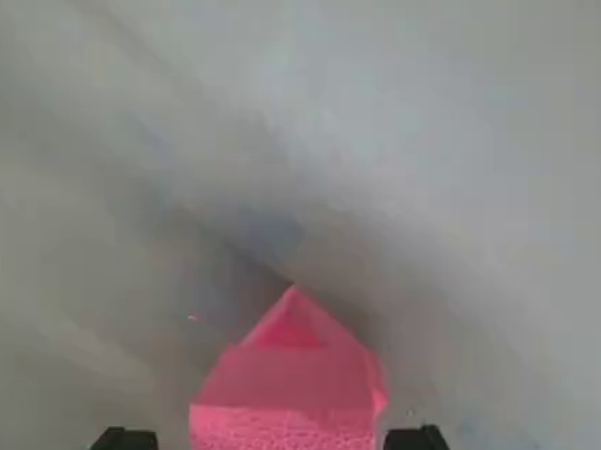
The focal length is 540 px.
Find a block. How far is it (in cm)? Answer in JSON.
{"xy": [287, 404], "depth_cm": 17.4}
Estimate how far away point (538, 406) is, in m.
0.299
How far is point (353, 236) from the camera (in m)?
0.285
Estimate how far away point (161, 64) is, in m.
0.273
